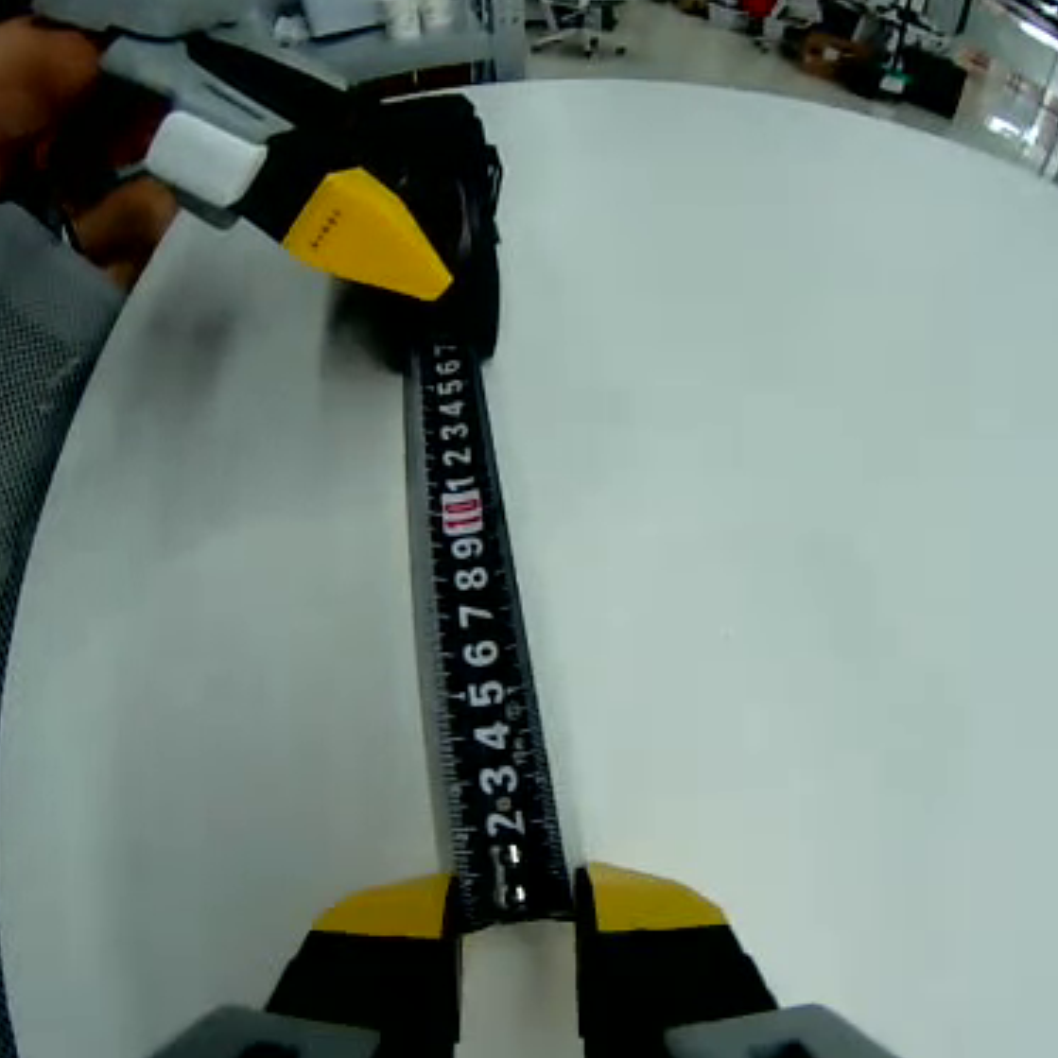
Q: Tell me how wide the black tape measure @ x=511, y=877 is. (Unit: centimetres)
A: around 2.2 cm
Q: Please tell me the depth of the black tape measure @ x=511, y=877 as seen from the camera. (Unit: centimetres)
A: around 11.3 cm
